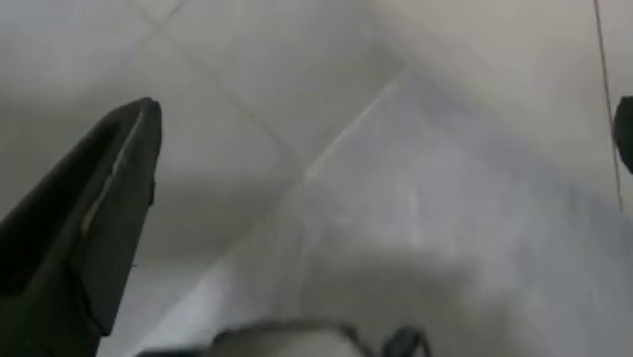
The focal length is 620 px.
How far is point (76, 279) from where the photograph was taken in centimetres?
9.0

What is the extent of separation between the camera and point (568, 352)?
2.412 ft

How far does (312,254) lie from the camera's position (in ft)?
3.161

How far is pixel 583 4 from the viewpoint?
0.451 metres

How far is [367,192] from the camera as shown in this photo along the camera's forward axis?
0.947m

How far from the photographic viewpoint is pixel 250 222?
1.032 m

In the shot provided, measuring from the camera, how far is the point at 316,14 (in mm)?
829

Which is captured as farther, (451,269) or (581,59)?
(451,269)

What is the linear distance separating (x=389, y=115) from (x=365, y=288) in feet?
0.888

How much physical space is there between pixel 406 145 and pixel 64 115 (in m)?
0.479

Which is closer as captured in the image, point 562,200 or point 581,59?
point 581,59

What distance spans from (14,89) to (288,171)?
1.438 ft

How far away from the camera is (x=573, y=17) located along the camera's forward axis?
477 mm

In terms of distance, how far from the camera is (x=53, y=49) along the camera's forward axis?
66.6cm

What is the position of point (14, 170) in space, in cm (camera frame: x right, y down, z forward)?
(-35.1, -1.1, 73.6)

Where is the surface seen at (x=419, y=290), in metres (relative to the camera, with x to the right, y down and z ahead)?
(0.142, 0.151, 0.854)

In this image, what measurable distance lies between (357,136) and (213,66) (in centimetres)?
28.8

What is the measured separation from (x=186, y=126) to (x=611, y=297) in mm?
574

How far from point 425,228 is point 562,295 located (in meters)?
0.205

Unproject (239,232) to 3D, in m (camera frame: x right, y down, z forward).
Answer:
(-0.125, 0.085, 1.029)
